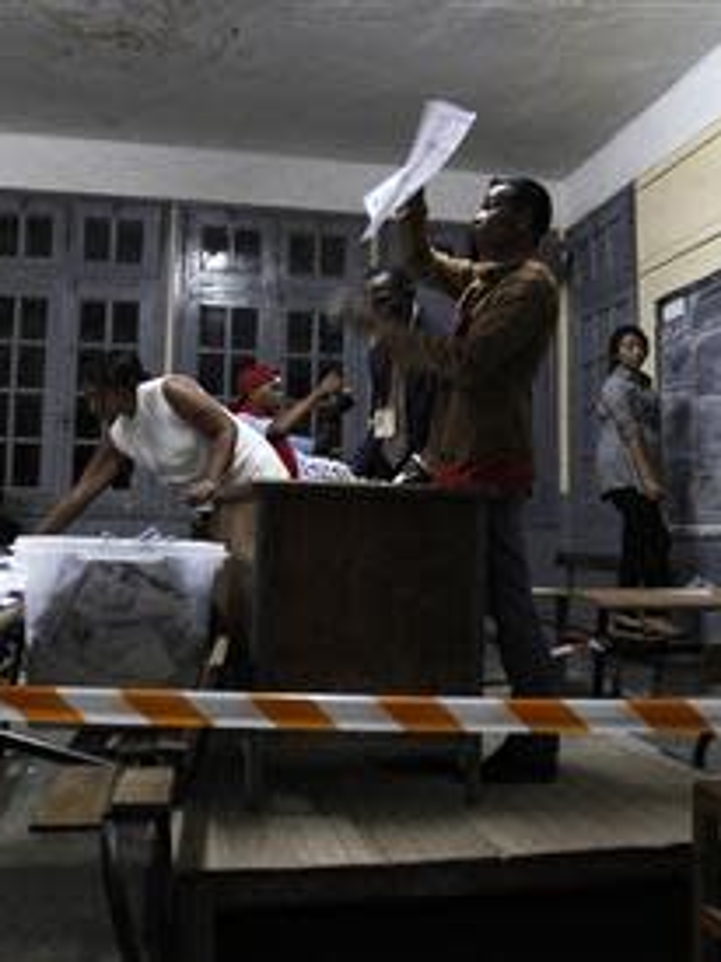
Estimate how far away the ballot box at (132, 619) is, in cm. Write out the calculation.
Endpoints: (13, 557), (225, 557)
Actual span: about 33.4 cm
Span in pixels = 225 - 13 = 212 px
Focal length: about 960 px
Depth = focal length * actual span / span in pixels = 960 * 33.4 / 212 = 151.2 cm
